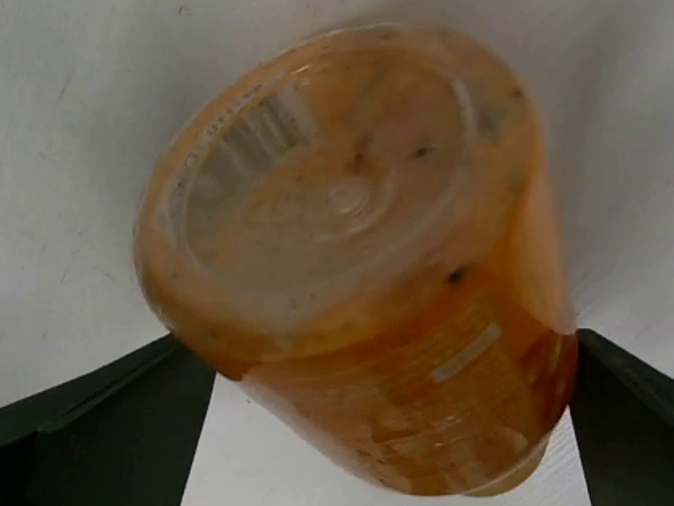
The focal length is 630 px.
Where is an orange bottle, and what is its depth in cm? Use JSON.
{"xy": [373, 265], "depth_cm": 9.1}
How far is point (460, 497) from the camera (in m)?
0.25
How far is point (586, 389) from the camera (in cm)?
13.0
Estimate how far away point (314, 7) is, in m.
0.12
